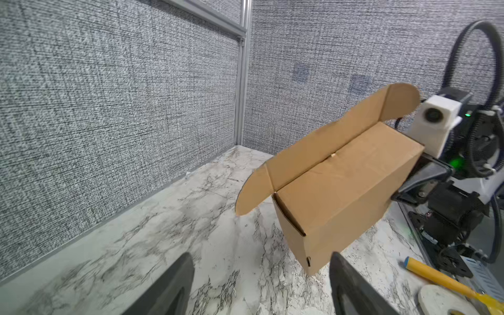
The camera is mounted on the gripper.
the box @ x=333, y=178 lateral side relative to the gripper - Right
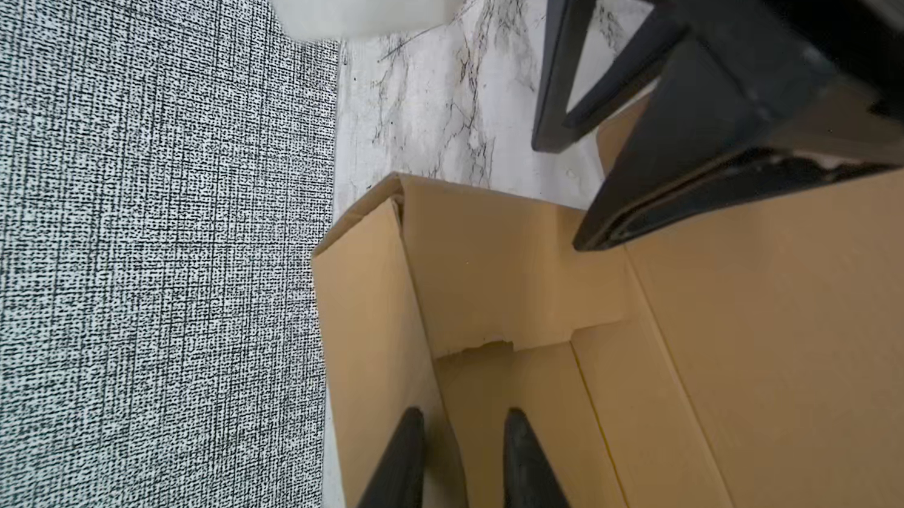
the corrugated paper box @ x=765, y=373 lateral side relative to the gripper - Right
